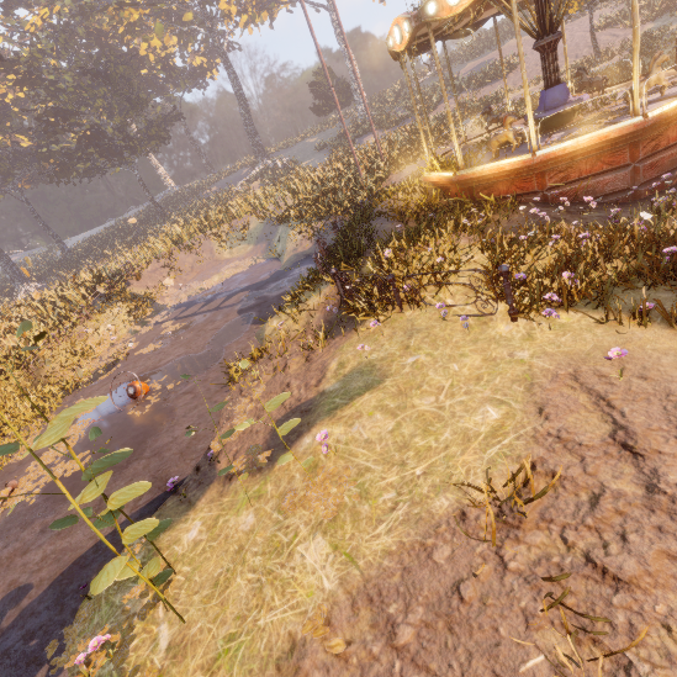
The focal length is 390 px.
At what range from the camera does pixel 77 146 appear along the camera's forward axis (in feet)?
133

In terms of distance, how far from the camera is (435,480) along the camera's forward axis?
4.04 metres

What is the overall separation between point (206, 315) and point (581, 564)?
1419 centimetres

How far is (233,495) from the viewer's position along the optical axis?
5581mm

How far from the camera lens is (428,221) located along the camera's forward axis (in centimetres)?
1093

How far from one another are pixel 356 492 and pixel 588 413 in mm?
2555

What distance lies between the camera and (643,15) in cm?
2427

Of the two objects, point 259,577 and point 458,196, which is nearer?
point 259,577

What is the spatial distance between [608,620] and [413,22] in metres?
11.1

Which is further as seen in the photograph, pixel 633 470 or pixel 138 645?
pixel 138 645

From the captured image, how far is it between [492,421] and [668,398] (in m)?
1.64

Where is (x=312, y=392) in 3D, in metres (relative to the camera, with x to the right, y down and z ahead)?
(-0.45, 0.95, 6.86)

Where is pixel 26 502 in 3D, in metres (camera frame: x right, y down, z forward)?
(-6.29, 3.31, 7.97)

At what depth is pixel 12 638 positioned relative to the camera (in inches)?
200

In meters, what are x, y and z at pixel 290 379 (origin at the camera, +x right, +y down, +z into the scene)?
(-0.94, 0.80, 7.73)

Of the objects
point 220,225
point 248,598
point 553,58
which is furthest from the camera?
point 220,225

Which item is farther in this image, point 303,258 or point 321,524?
point 303,258

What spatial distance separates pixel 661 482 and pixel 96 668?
5.73 m

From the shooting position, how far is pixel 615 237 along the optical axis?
20.3 ft

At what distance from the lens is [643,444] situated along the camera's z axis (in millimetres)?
3524

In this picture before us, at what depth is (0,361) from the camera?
1510 cm

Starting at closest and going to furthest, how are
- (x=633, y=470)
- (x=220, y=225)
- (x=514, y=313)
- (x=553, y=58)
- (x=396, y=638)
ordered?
(x=396, y=638) < (x=633, y=470) < (x=514, y=313) < (x=553, y=58) < (x=220, y=225)

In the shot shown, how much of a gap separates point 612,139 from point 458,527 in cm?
895
